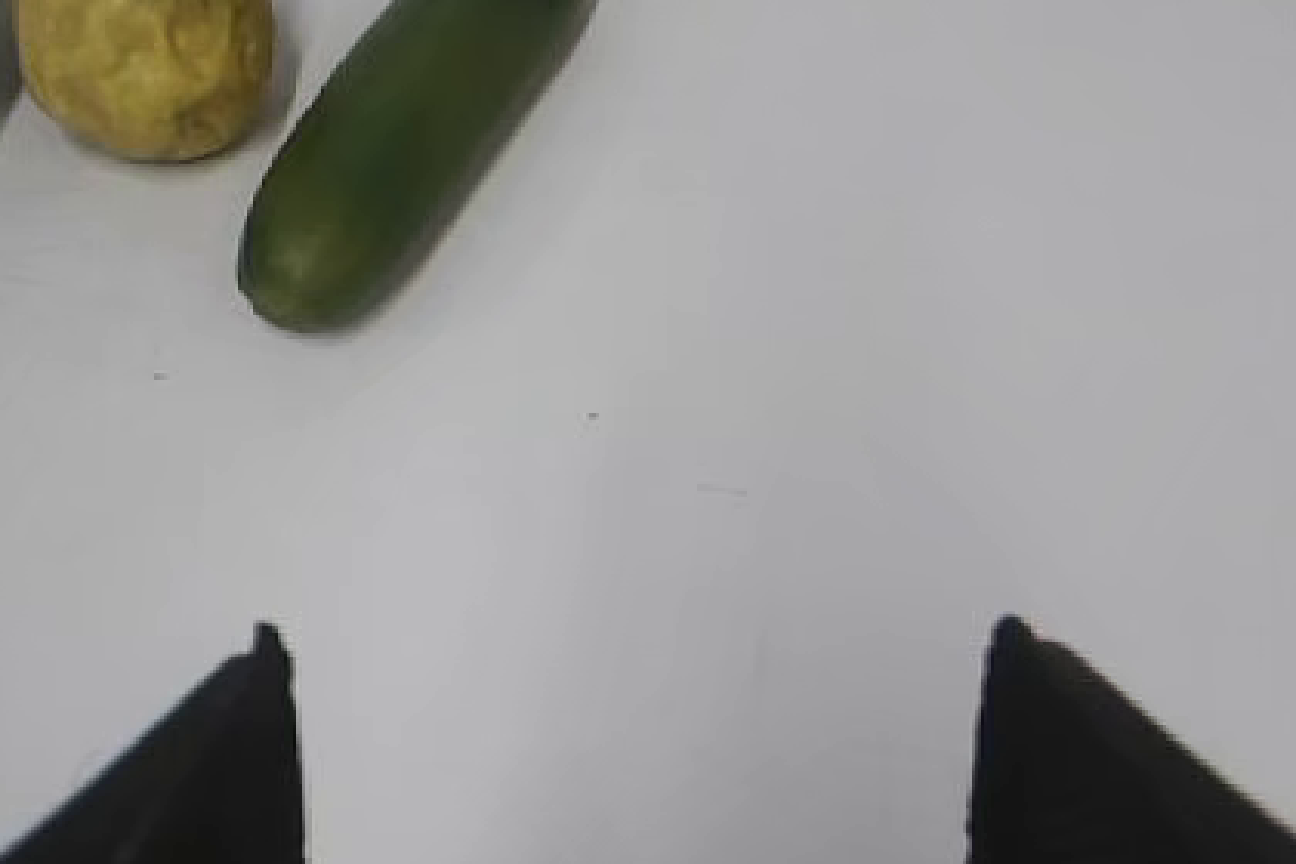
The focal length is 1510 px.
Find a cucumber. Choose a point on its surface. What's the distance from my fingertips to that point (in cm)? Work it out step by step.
Where the fingertips would meet: pixel (640, 749), depth ≈ 12.1 cm
Cucumber: pixel (405, 124), depth ≈ 41.0 cm
Ahead = object depth - fingertip depth = 41.0 - 12.1 = 28.9 cm
Right of the fingertips ≈ -6.6 cm
Down from the fingertips ≈ -10.8 cm
Distance = √(ahead² + right² + down²) = √(28.9² + (-6.6)² + (-10.8)²) = 31.6 cm
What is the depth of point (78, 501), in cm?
38.1
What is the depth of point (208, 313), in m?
0.42
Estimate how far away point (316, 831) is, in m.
0.34
